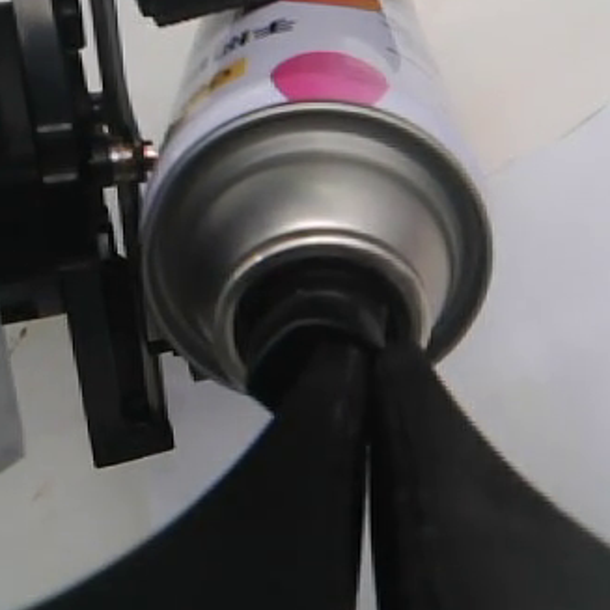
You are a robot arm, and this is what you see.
Looking through the wrist camera, the vertical separation between the gripper's forward line and the spray can at 318,155 is 3.1 centimetres up.
The horizontal offset in the image from the tool tip to the spray can at 318,155 is 0.7 centimetres left.
